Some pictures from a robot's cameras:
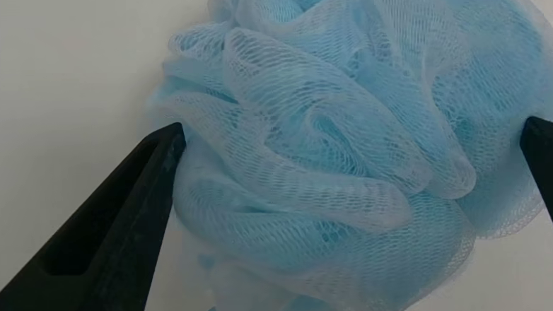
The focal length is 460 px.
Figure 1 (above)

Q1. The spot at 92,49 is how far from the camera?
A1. 0.222 meters

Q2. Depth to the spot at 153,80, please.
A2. 0.220 meters

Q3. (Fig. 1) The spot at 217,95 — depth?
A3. 0.117 meters

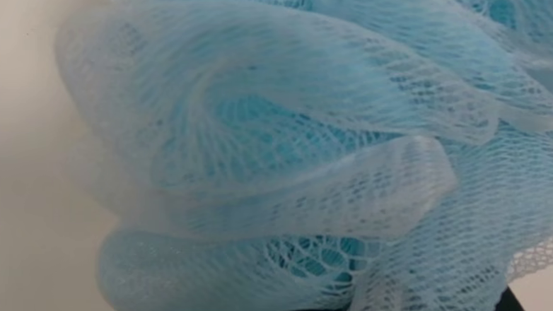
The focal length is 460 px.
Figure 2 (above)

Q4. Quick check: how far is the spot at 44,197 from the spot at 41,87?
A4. 0.040 meters

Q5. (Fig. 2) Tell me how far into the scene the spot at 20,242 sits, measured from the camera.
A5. 0.175 meters

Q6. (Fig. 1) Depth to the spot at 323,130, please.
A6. 0.106 meters

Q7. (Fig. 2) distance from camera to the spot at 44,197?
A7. 0.173 meters

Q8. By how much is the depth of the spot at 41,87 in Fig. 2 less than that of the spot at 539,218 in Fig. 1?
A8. 0.031 meters

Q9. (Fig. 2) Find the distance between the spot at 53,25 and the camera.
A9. 0.165 meters

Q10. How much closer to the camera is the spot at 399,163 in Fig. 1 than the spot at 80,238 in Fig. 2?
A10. 0.071 meters

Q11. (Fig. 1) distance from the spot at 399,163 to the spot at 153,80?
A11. 0.149 meters

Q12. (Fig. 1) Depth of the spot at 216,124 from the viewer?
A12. 0.111 meters

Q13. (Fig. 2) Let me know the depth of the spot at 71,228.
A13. 0.174 meters

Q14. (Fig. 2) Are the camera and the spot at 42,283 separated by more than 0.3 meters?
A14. no

